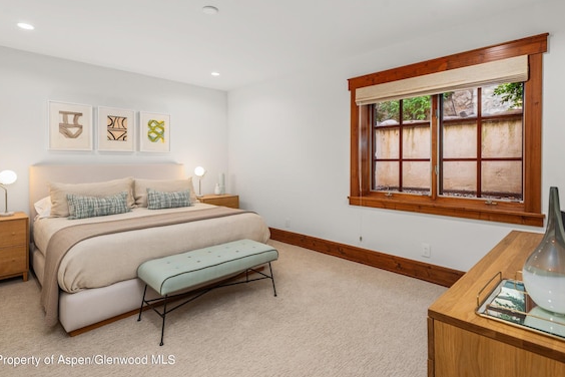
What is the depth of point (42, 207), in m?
3.318
